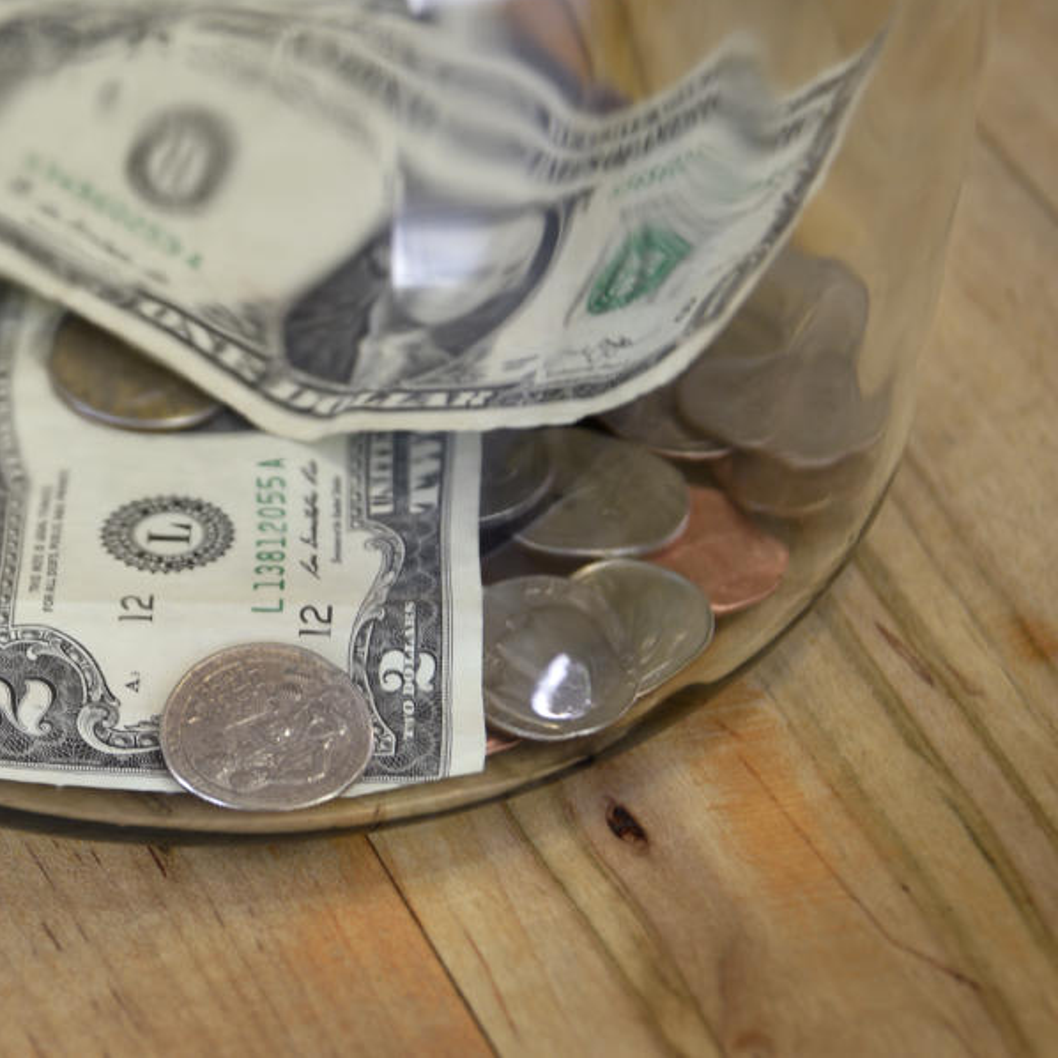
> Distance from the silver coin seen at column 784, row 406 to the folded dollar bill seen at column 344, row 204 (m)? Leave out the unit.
0.062
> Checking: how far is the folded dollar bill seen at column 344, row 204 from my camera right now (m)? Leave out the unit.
0.331
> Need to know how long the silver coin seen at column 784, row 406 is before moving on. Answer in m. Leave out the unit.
0.024
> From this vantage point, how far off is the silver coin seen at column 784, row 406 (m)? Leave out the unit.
0.303
